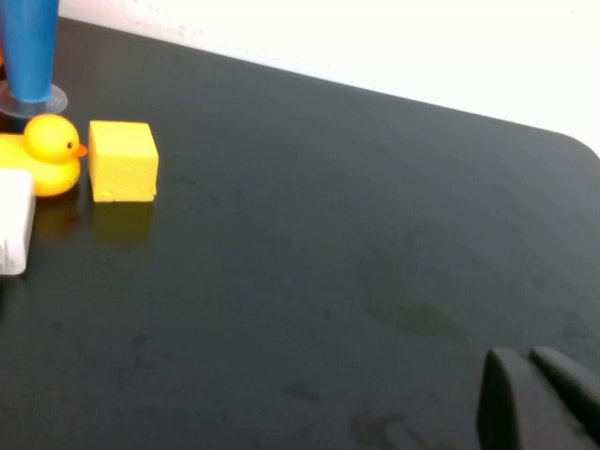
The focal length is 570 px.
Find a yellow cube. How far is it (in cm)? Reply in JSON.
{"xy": [123, 160], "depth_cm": 43.3}
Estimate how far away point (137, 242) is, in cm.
42.3
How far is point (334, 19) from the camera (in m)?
0.702
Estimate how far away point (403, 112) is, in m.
0.706
